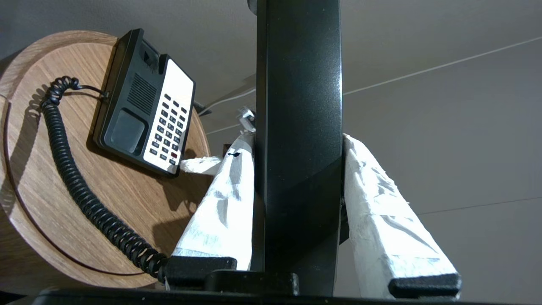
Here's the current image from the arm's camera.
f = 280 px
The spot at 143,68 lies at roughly 43.3cm from the camera.
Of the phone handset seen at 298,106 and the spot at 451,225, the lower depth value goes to the phone handset seen at 298,106.
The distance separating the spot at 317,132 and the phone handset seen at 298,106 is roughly 1.1cm.
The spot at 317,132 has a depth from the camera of 9.6cm.
